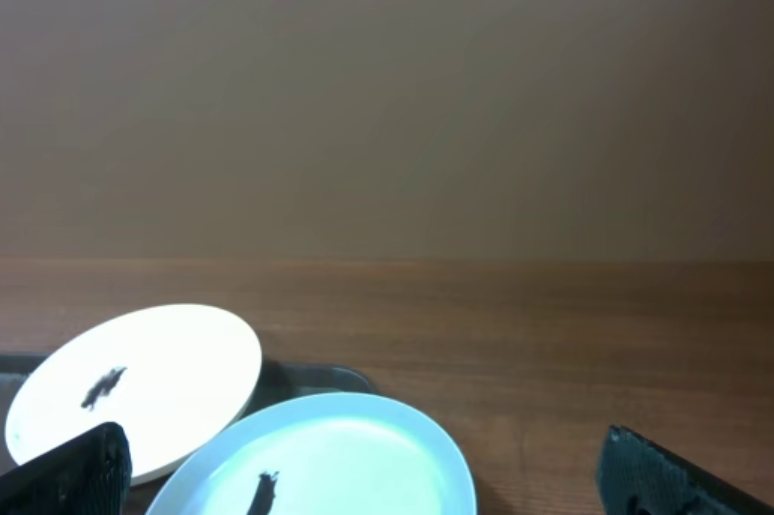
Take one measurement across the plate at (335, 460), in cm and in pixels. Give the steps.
Actual span ≈ 17.5 cm
Edge pixels: (182, 466), (466, 466)
Span in pixels = 466 - 182 = 284 px
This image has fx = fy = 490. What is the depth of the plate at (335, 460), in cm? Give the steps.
Depth = focal length · actual span / span in pixels = 490 · 17.5 / 284 = 30.2 cm
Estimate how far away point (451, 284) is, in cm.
55.8
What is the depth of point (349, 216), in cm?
60.8
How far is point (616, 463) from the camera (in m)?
0.088
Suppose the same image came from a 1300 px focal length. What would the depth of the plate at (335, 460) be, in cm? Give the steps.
Depth = focal length · actual span / span in pixels = 1300 · 17.5 / 284 = 80.1 cm
